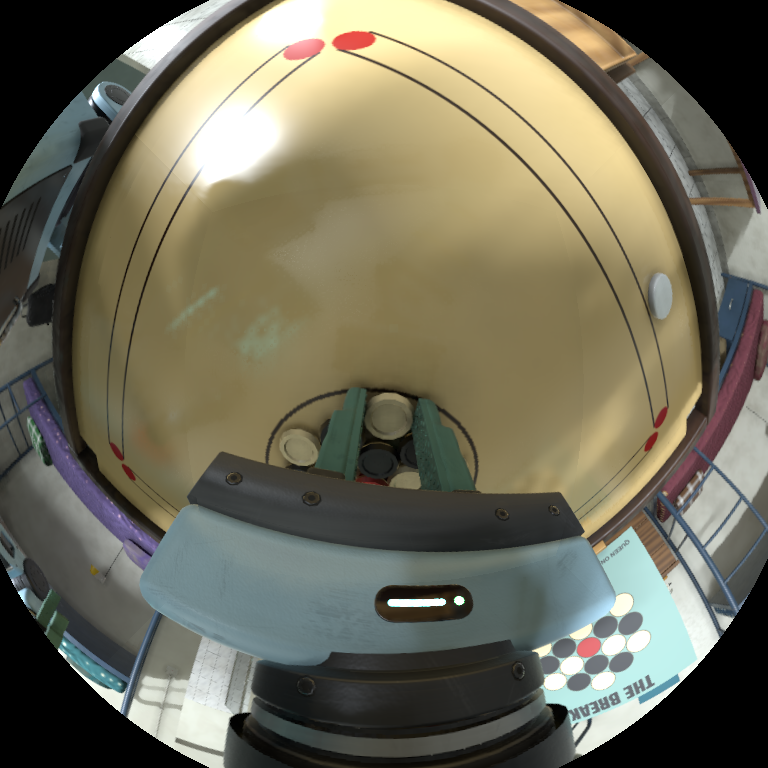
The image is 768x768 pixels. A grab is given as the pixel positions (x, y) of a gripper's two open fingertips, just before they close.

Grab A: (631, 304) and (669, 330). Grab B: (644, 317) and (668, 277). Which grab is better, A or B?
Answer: B

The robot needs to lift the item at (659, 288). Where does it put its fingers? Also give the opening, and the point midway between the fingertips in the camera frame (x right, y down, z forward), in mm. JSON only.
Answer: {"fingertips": [[653, 329], [658, 260]], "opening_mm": 62, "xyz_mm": [234, -76, 116]}

